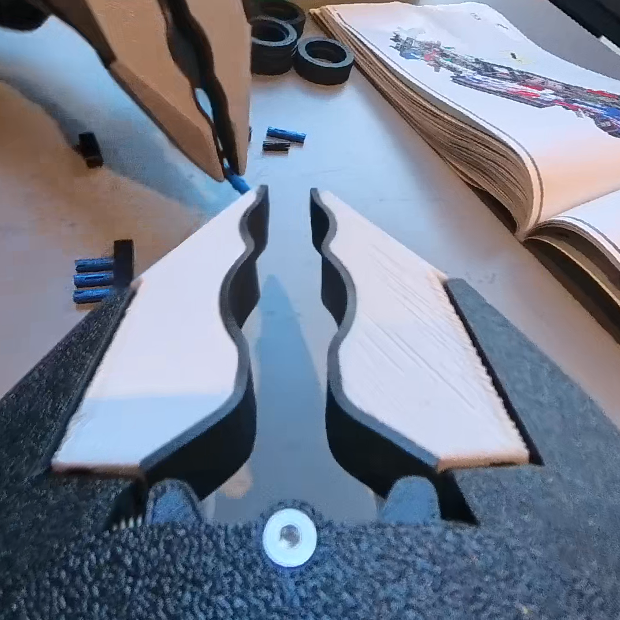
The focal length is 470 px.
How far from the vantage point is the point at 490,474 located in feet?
0.222

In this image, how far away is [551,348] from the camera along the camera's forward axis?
22.9 centimetres

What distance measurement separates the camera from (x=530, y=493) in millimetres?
66

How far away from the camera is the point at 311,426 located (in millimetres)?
187

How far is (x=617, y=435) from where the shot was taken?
0.240 ft

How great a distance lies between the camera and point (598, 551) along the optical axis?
2.39 inches

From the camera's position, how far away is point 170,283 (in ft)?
0.312

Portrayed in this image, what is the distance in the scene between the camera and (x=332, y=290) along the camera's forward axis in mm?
107

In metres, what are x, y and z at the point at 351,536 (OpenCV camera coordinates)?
(0.004, 0.024, 0.057)

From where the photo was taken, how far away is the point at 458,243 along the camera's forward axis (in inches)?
10.00
